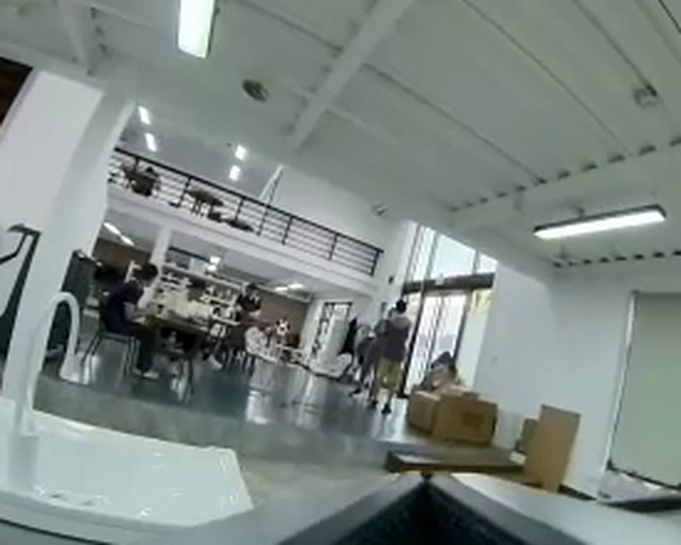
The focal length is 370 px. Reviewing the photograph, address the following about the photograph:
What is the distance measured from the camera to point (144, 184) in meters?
5.65

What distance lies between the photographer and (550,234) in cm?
284.8

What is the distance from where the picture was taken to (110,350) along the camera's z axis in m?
3.82

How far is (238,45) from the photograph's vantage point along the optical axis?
238.3cm

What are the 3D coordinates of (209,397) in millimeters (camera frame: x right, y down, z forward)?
(-1291, 1184, 3491)

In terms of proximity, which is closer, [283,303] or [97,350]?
[97,350]

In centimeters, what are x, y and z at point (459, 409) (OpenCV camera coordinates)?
(148.4, 177.0, 440.1)

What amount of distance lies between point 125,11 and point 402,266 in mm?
4230

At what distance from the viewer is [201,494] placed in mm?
701

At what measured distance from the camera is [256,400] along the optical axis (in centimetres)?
386.7

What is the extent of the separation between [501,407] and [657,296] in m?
2.50

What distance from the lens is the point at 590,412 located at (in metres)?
3.48

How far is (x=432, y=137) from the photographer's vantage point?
277.7 cm

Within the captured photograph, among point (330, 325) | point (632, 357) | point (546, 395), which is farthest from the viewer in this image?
point (330, 325)

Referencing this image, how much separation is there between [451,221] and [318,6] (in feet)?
8.52

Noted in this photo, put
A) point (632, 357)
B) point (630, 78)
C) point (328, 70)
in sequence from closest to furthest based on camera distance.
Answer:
point (630, 78)
point (328, 70)
point (632, 357)

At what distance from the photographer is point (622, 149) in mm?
2038

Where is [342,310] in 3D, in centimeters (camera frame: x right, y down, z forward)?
(2.9, 56.9, 554.5)

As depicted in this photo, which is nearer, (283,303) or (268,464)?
(268,464)

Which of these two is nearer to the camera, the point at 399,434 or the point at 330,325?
the point at 399,434

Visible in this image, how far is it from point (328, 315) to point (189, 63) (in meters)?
3.82

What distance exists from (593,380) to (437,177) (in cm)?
294.2

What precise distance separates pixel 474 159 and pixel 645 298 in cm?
272.1
